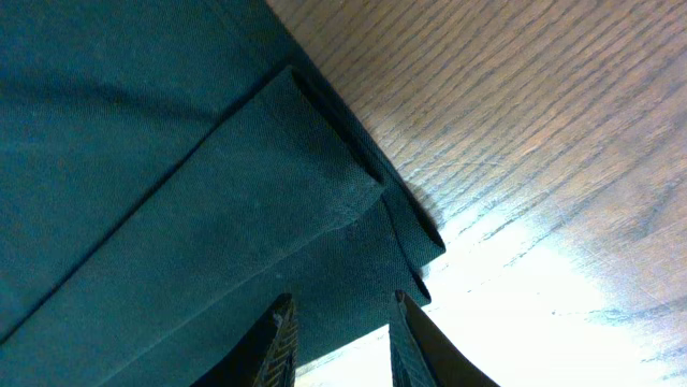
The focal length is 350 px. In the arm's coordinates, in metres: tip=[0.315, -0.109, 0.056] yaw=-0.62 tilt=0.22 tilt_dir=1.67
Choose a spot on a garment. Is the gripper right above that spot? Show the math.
Garment: pixel (204, 192)
Going straight down, the gripper lands at: (362, 229)
Offset right in the picture ≈ -0.077 m
Offset up in the picture ≈ 0.014 m
Picture right, in the arm's axes = (cos(yaw), sin(yaw)) = (cos(-0.62), sin(-0.62)) = (0.814, -0.581)
Picture up, in the arm's axes = (-sin(yaw), cos(yaw)) = (0.581, 0.814)
Move = offset right * picture right + offset up * picture up = -0.077 * (0.814, -0.581) + 0.014 * (0.581, 0.814) = (-0.055, 0.056) m
Goal = tip + move = (0.315, -0.109) + (-0.055, 0.056) = (0.260, -0.053) m
Distance to move = sqrt((-0.055)^2 + 0.056^2) = 0.078 m
Lined up (within 0.02 m)? 0.078 >= 0.02, so no
